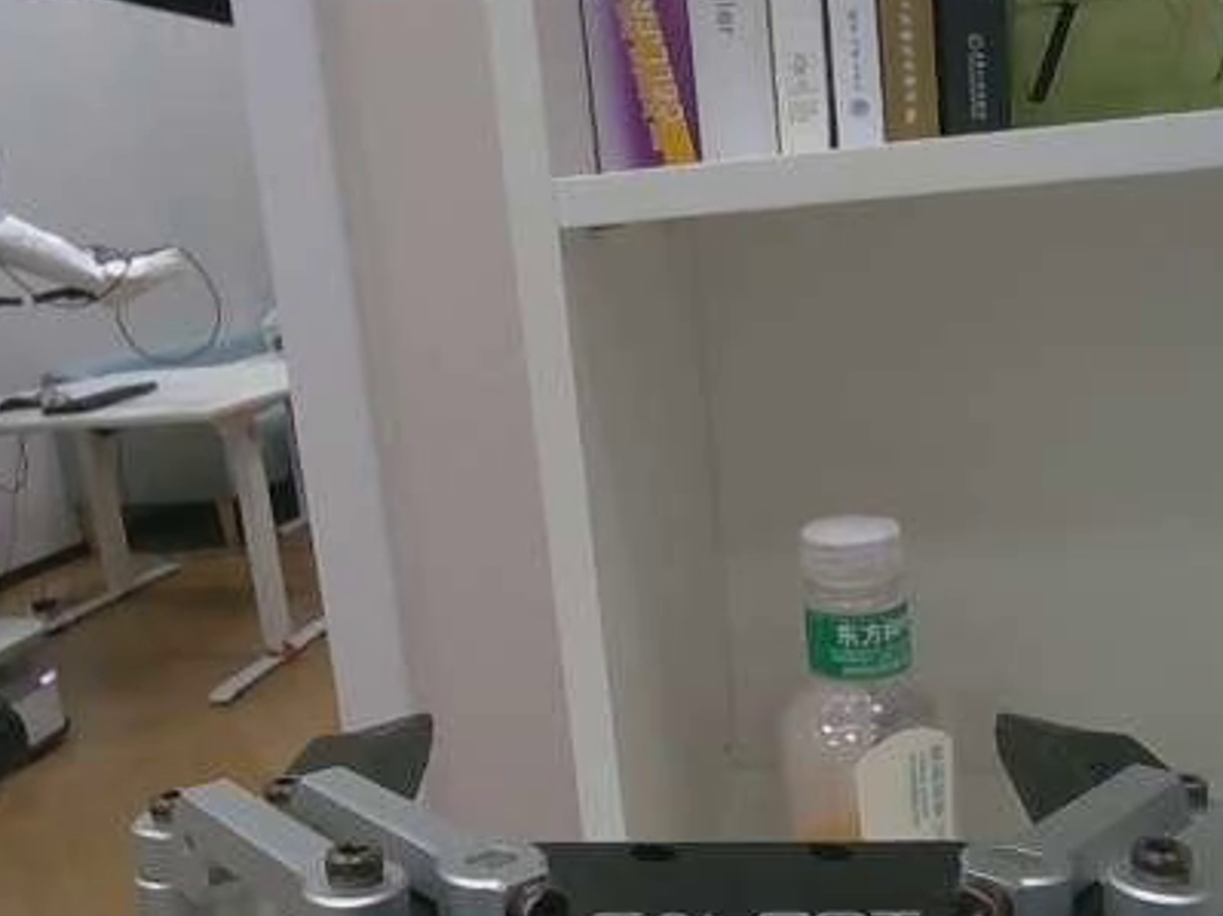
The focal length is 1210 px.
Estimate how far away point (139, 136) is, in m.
4.726
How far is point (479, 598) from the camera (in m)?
0.755
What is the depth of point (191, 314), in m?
4.793
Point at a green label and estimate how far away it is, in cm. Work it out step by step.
Pixel: (850, 644)
Edges: (810, 647), (908, 640)
Span in pixels = √((908 - 810)² + (647 - 640)²) = 98 px
Actual span ≈ 3.8 cm
Depth = focal length · actual span / span in pixels = 1210 · 3.8 / 98 = 46.9 cm
